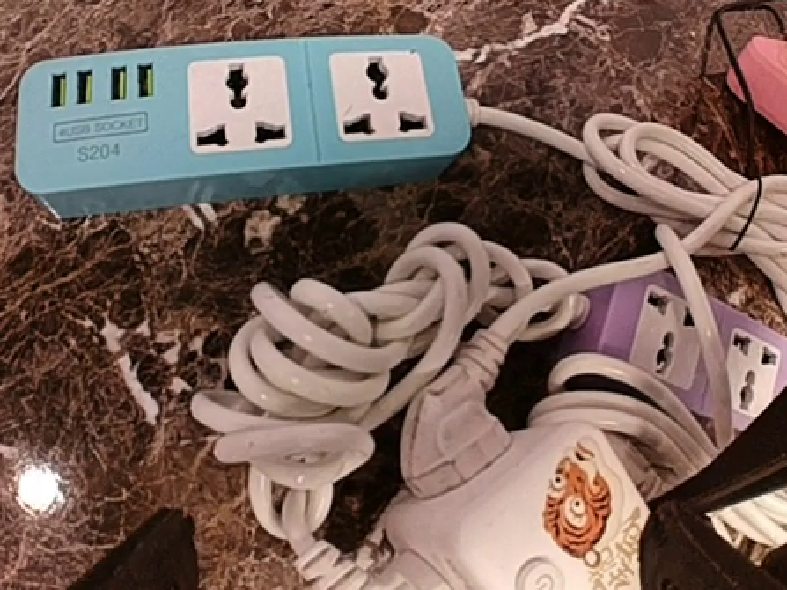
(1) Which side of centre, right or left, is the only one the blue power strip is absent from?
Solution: Right.
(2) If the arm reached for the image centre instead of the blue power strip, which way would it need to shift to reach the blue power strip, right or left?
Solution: Left.
